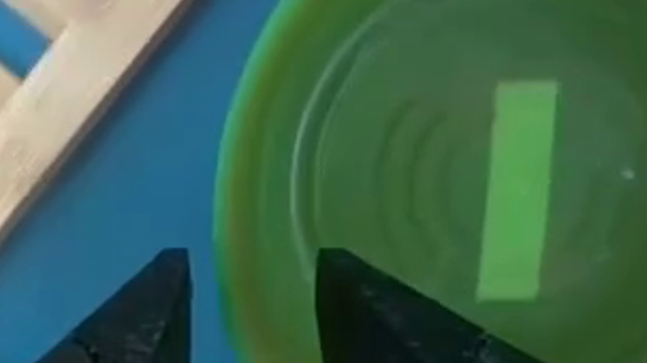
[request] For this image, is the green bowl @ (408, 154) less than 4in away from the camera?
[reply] No
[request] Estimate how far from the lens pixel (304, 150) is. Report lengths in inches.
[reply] Depth: 5.7in.
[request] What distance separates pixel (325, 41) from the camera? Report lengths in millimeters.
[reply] Maybe 136mm.
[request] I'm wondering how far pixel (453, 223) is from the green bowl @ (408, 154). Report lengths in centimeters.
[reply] Somewhere around 1.7cm.
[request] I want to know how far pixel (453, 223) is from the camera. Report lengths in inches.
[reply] It's roughly 6.0in from the lens.
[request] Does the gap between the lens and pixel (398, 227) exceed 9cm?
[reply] Yes
